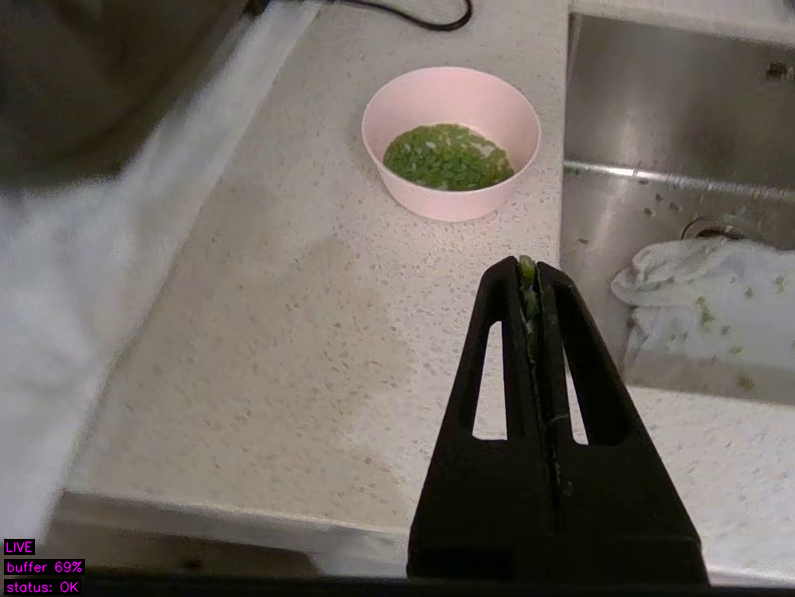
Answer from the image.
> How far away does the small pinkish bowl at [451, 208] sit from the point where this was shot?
Around 0.335 meters.
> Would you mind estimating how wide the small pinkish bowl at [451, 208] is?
It's about 0.116 meters across.
